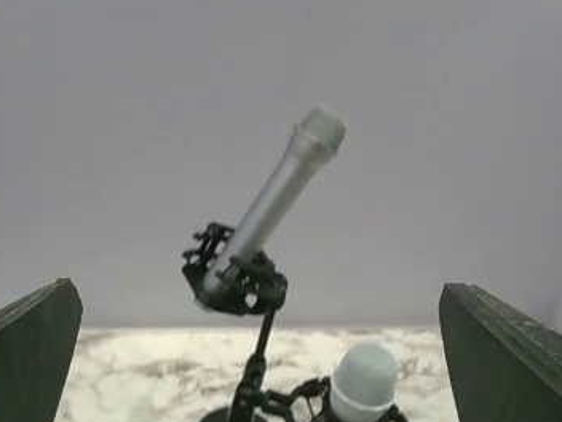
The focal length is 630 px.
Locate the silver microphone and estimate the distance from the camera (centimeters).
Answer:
[283, 200], 61.0 centimeters

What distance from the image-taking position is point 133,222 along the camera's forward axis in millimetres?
862

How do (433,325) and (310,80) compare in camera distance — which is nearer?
(310,80)

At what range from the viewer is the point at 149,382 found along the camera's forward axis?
0.855 metres

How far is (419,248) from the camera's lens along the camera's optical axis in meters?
1.024

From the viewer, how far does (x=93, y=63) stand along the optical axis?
2.422 ft

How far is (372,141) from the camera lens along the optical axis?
2.935 feet

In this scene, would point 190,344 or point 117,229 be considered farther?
point 190,344

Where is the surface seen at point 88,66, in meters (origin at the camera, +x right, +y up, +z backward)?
(-0.226, 0.170, -0.740)

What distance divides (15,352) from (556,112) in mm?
978

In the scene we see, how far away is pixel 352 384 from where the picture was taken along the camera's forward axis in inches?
17.70

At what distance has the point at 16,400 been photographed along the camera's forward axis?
11.4 cm

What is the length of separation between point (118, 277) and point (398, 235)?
0.435m

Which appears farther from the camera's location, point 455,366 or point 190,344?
point 190,344

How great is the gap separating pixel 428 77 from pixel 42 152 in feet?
1.706

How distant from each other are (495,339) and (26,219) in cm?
79.9

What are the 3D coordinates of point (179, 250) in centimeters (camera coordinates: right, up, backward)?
(-14.6, -5.7, -90.6)

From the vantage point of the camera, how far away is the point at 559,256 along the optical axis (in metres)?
1.125
